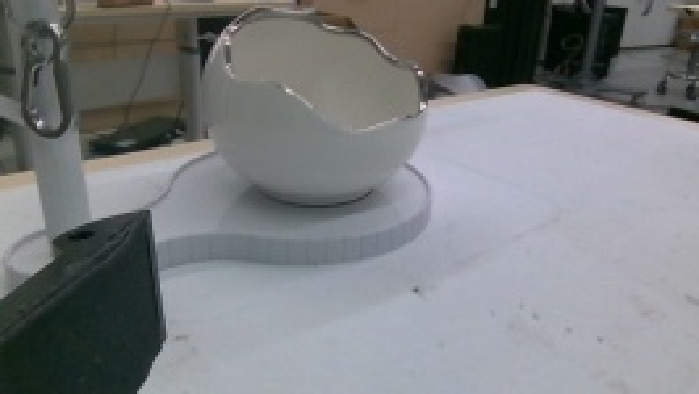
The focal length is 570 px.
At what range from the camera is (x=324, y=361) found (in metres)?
0.232

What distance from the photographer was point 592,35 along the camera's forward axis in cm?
361.8

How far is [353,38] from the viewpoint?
1.276 feet

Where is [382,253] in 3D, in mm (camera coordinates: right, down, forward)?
(19, 32, 321)

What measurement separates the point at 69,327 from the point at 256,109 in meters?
0.244

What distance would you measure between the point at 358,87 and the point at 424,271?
5.74 inches

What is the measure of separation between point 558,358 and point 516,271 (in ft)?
0.243

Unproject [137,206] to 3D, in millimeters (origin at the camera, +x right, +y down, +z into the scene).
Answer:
(-125, 6, 344)

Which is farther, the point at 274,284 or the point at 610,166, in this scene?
the point at 610,166

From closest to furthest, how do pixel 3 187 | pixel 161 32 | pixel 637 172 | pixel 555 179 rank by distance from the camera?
1. pixel 3 187
2. pixel 555 179
3. pixel 637 172
4. pixel 161 32

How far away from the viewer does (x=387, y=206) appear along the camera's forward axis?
352 millimetres

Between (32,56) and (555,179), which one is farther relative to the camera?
(555,179)

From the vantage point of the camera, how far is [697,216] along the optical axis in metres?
0.405

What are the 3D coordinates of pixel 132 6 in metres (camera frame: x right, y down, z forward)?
(-0.516, -0.455, 1.390)

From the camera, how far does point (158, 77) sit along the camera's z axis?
2030 mm

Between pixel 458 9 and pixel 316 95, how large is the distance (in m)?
3.393

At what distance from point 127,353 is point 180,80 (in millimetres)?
2126

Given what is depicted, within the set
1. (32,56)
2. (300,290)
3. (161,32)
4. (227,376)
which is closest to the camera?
(227,376)

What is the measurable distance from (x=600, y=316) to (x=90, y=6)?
1.390 m

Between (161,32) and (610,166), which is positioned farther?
(161,32)

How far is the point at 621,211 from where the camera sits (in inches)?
15.81

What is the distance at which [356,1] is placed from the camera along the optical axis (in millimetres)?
3054

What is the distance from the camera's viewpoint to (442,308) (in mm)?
274
